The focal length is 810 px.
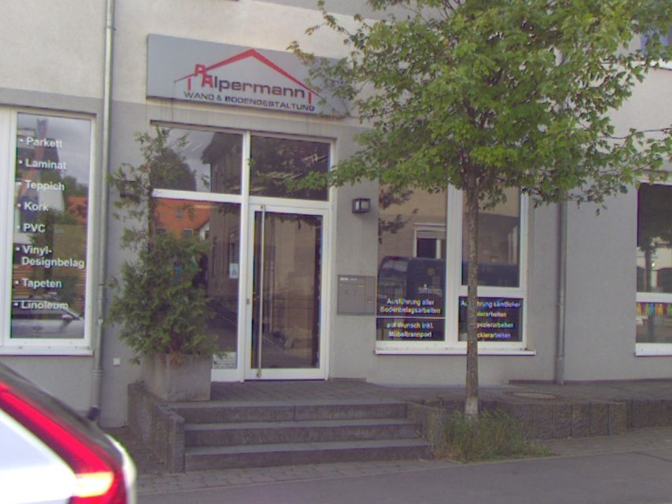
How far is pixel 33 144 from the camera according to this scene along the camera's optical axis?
9044 mm

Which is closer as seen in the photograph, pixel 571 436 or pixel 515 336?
pixel 571 436

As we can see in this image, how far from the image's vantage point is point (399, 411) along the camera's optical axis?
8.54m

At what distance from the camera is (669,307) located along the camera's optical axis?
41.6 feet

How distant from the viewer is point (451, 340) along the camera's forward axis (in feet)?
36.5

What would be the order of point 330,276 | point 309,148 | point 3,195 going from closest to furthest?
point 3,195
point 330,276
point 309,148

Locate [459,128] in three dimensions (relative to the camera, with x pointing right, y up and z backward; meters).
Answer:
(1.21, 1.16, -8.04)

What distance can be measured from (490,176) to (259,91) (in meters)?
2.93

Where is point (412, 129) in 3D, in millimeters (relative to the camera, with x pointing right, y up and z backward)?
(807, 1251, -8754)

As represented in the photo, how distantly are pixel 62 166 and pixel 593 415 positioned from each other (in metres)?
6.72

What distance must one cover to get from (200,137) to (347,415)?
4.43 m

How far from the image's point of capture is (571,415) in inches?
367

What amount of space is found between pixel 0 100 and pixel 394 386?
537 centimetres

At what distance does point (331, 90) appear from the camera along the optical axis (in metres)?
8.47

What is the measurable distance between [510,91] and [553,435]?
366cm

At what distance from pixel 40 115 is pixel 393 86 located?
406cm

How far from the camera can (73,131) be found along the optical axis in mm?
9167

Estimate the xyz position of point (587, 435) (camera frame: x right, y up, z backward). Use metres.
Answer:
(2.73, -1.92, -8.90)

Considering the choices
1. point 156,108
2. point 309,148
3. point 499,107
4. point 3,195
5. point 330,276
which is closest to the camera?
point 499,107

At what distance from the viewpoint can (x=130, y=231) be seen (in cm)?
793

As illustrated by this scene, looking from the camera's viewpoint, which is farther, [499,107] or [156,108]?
[156,108]

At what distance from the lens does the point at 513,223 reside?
1163 cm

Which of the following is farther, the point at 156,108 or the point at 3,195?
the point at 156,108
